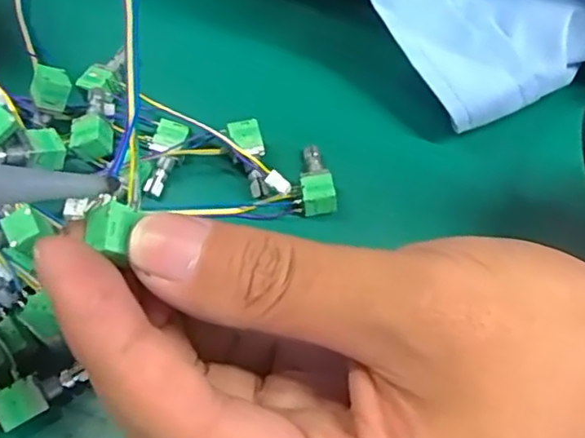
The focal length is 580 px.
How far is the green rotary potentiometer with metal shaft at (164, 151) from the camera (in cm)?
20.8
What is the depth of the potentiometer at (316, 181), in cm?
21.0
